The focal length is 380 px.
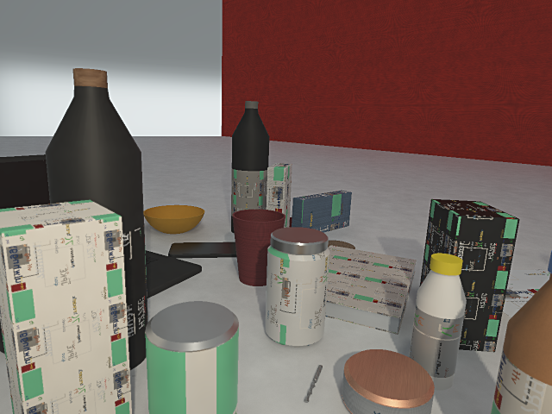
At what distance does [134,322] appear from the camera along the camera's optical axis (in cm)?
40.9

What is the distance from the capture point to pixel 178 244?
2.633 feet

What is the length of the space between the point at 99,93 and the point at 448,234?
41.9 centimetres

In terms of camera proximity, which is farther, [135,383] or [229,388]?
[135,383]

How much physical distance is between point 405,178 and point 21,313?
1934 millimetres

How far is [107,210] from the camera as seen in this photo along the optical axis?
0.967 ft

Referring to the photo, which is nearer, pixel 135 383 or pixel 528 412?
pixel 528 412

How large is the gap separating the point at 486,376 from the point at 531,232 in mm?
774

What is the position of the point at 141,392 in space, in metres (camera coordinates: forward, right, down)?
(0.381, -0.135, 0.186)

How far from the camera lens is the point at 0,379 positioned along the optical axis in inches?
15.48

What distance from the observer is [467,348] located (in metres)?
0.475

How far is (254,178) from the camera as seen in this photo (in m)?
0.880

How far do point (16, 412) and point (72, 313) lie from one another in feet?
0.344

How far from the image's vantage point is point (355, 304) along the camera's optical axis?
53.2cm

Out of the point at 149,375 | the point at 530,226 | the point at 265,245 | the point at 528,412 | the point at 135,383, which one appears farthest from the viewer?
the point at 530,226

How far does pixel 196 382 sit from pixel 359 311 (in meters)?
0.298

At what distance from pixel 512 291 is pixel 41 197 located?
819 millimetres

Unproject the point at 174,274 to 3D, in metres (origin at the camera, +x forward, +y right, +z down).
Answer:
(0.639, -0.170, 0.113)

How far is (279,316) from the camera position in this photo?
45.9cm

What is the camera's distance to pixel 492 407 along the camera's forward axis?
0.931 ft

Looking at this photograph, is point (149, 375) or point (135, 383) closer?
point (149, 375)

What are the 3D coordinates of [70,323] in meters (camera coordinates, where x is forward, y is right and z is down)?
(0.272, -0.146, 0.083)

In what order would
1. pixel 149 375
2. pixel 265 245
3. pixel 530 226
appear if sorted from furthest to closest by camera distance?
1. pixel 530 226
2. pixel 265 245
3. pixel 149 375
